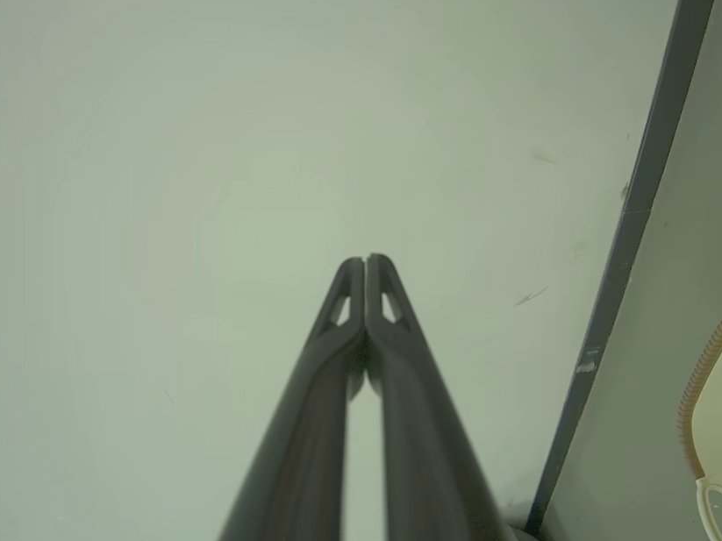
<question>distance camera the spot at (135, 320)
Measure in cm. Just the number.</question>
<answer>57.7</answer>
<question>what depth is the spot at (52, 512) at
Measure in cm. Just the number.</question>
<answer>73.1</answer>
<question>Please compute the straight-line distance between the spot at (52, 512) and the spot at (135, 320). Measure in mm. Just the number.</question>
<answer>454</answer>
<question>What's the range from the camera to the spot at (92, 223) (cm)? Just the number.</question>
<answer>50.2</answer>
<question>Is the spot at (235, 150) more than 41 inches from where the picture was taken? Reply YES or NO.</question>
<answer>NO.</answer>
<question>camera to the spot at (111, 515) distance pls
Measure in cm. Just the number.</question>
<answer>76.1</answer>
